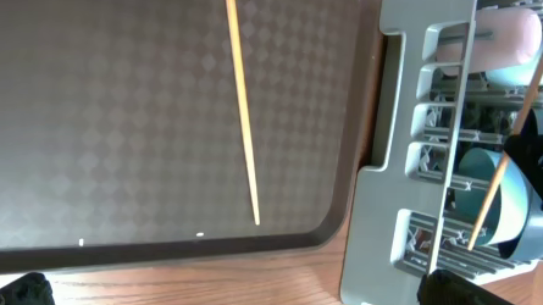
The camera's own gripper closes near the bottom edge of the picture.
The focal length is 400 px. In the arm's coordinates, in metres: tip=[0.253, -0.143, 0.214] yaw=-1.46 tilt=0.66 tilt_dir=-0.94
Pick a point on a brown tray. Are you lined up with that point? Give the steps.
Brown tray: at (42, 153)
Spot straight below the gripper: (54, 162)
Gap right in the image ≈ -0.007 m
Gap up in the image ≈ 0.007 m
Image right, in the arm's axes = (cos(yaw), sin(yaw)) = (cos(-1.46), sin(-1.46)) = (0.111, -0.994)
Image up, in the arm's axes = (-sin(yaw), cos(yaw)) = (0.994, 0.111)
Move = gap right * image right + gap up * image up = -0.007 * (0.111, -0.994) + 0.007 * (0.994, 0.111) = (0.006, 0.008) m
Goal = tip + move = (0.253, -0.143) + (0.006, 0.008) = (0.259, -0.135) m
Distance to move = sqrt(0.006^2 + 0.008^2) = 0.010 m
Lined up (within 0.02 m)? 0.010 < 0.02, so yes
